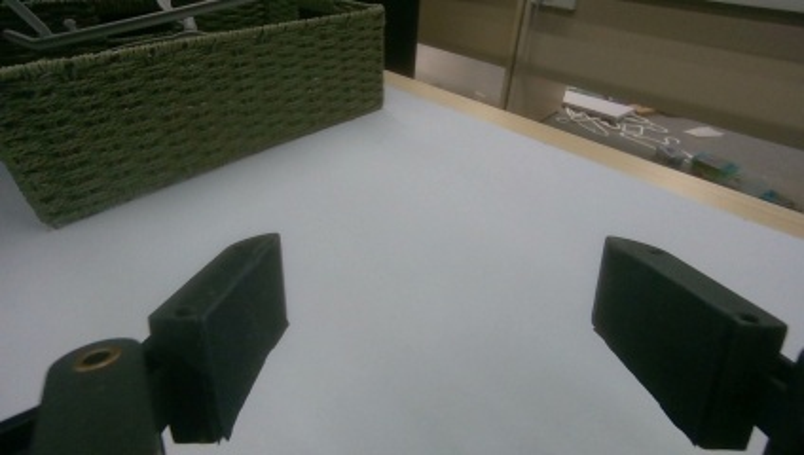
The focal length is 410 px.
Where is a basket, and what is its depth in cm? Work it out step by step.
Pixel: (129, 118)
Opposite edges: (180, 40), (213, 168)
Apparent size = √((213 − 180)² + (168 − 40)²) = 132 px
Actual size ≈ 11.6 cm
Depth = focal length × actual size ÷ apparent size = 410 × 11.6 ÷ 132 = 36.0 cm
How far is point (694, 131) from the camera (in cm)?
208.0
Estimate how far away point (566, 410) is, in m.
0.221
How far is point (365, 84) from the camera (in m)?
0.503
